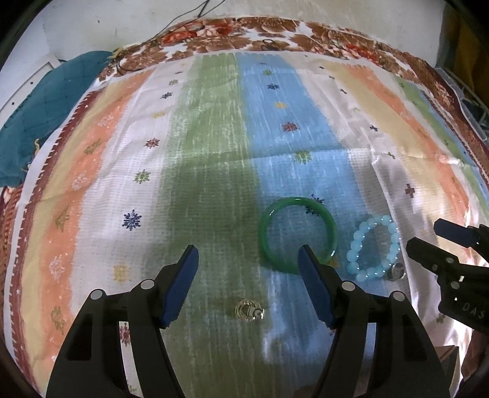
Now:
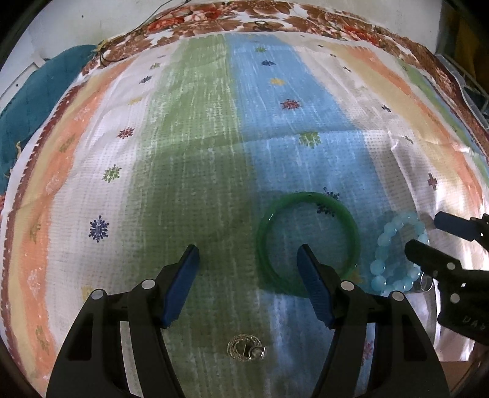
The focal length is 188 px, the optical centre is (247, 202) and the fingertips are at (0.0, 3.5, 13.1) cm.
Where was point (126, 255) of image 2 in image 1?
[157, 240]
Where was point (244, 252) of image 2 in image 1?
[250, 239]
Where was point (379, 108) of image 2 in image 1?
[367, 128]
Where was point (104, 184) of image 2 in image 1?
[135, 185]
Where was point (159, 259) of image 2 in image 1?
[185, 242]
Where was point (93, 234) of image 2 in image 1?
[126, 224]
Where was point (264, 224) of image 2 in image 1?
[265, 220]
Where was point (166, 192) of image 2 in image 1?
[191, 194]
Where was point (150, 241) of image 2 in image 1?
[177, 229]
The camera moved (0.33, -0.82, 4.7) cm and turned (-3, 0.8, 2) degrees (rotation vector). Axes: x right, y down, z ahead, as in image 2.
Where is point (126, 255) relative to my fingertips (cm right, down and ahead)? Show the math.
Same point in image 1: (157, 240)
Lens distortion: too large to triangulate
Depth by eye ≈ 11.2 cm
Right of the camera ≈ -8.8 cm
Down from the camera ≈ 3.8 cm
From the fingertips = (right, down, depth) - fingertips = (-8.8, 3.8, 11.2) - (0.0, 3.5, 13.1) = (-8.8, 0.3, -1.9) cm
If I closed now, would that point be between the fingertips? no
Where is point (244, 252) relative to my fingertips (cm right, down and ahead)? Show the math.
Same point in image 1: (250, 239)
Lens distortion: small
Corrected for the turn = (250, 239) rotated by (3, -0.8, -2) degrees = (248, 229)
Disparity in y = 229 - 252 = -23 px
Pixels from centre = 229 - 202 = 27 px
Depth = (focal length * move down - pixels from centre * move ahead) / disparity = (188 * (-0.82) - 27 * 4.7) / (-23) = (-154.16 - 126.9) / (-23) = -281.06 / (-23) = 12.2 cm
Right of the camera = (x - centre x) * depth / focal length = (244 - 247) * 12.2 / 188 = -0.2 cm
Down from the camera = (y - centre y) * depth / focal length = (252 - 202) * 12.2 / 188 = 3.2 cm
From the fingertips = (right, down, depth) - fingertips = (-0.2, 3.2, 12.2) - (0.0, 3.5, 13.1) = (-0.2, -0.3, -0.9) cm
If I closed now, would that point be between the fingertips? yes
